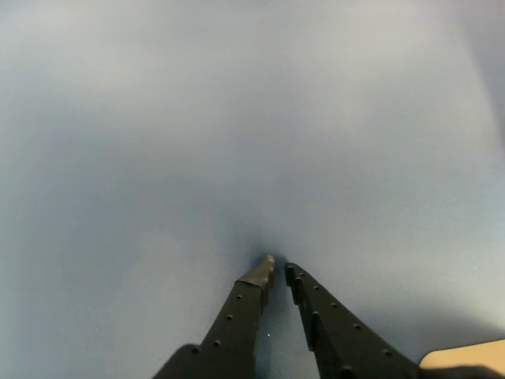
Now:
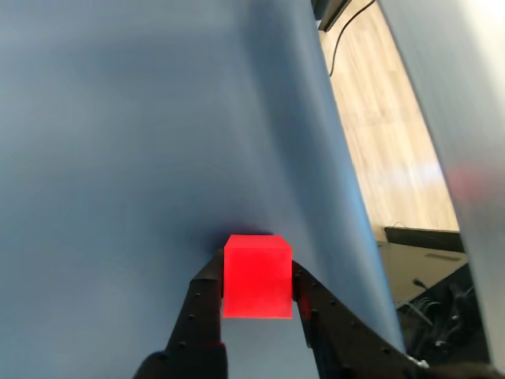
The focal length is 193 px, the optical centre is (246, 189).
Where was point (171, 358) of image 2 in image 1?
on the gripper
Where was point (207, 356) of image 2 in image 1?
on the gripper
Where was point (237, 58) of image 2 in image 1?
out of view
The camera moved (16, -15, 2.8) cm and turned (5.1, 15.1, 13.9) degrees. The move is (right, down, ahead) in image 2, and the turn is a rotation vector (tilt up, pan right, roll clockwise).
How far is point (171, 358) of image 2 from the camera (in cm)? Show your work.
Same point in image 1: it moves with the camera, so can't triangulate
Estimated depth ≈ 6.0 cm
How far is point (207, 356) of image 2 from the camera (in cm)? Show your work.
Same point in image 1: it moves with the camera, so can't triangulate
Estimated depth ≈ 6.0 cm
